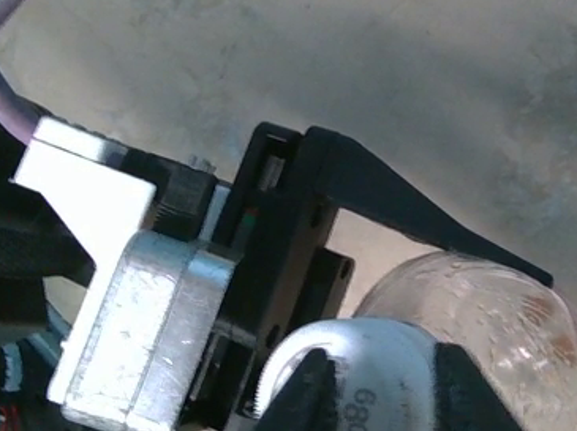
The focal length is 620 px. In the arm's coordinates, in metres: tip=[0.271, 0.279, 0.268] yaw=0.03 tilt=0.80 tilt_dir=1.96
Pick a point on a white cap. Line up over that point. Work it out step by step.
White cap: at (383, 357)
Spot straight below the gripper: (388, 379)
Offset right in the image: about -0.002 m
Offset up in the image: about 0.004 m
Image right, in the arm's axes = (cos(yaw), sin(yaw)) = (cos(0.03), sin(0.03)) = (1.000, 0.030)
Image up, in the arm's axes = (-sin(yaw), cos(yaw)) = (-0.030, 1.000)
Move = offset right * image right + offset up * image up = -0.002 * (1.000, 0.030) + 0.004 * (-0.030, 1.000) = (-0.002, 0.004) m
New position = tip + move = (0.271, 0.279) + (-0.002, 0.004) = (0.269, 0.283) m
Distance to move = sqrt((-0.002)^2 + 0.004^2) = 0.004 m
Lined up to begin with (within 0.02 m)? 0.004 < 0.02, so yes
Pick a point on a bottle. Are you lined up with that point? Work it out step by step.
Bottle: at (527, 338)
Spot straight below the gripper: (388, 379)
Offset right in the image: about 0.008 m
Offset up in the image: about 0.005 m
Image right, in the arm's axes = (cos(yaw), sin(yaw)) = (cos(0.03), sin(0.03)) = (1.000, 0.030)
Image up, in the arm's axes = (-sin(yaw), cos(yaw)) = (-0.030, 1.000)
Move = offset right * image right + offset up * image up = 0.008 * (1.000, 0.030) + 0.005 * (-0.030, 1.000) = (0.008, 0.005) m
New position = tip + move = (0.271, 0.279) + (0.008, 0.005) = (0.279, 0.284) m
Distance to move = sqrt(0.008^2 + 0.005^2) = 0.009 m
Lined up (within 0.02 m)? 0.009 < 0.02, so yes
